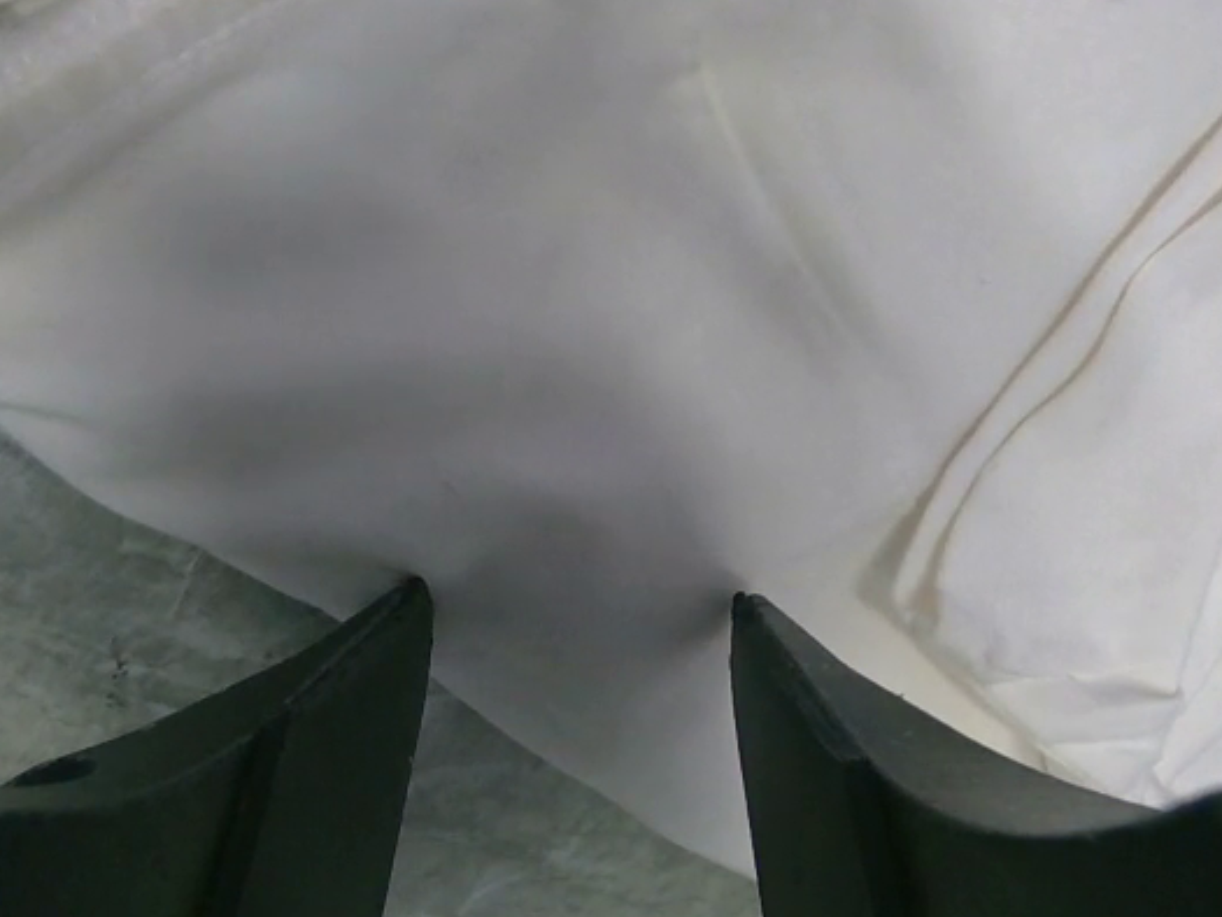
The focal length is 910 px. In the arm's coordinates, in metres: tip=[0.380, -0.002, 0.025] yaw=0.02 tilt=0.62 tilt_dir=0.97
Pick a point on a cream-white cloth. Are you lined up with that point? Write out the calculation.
Cream-white cloth: at (583, 280)
Going straight down, the gripper lands at: (564, 593)
Offset right in the picture ≈ 0.003 m
Offset up in the picture ≈ 0.052 m
Picture right, in the arm's axes = (cos(yaw), sin(yaw)) = (cos(0.02), sin(0.02)) = (1.000, 0.020)
Picture up, in the arm's axes = (-sin(yaw), cos(yaw)) = (-0.020, 1.000)
Move = offset right * picture right + offset up * picture up = 0.003 * (1.000, 0.020) + 0.052 * (-0.020, 1.000) = (0.002, 0.052) m
New position = tip + move = (0.380, -0.002) + (0.002, 0.052) = (0.382, 0.050) m
Length of the move = sqrt(0.002^2 + 0.052^2) = 0.052 m
Lined up (within 0.02 m)? 0.052 >= 0.02, so no
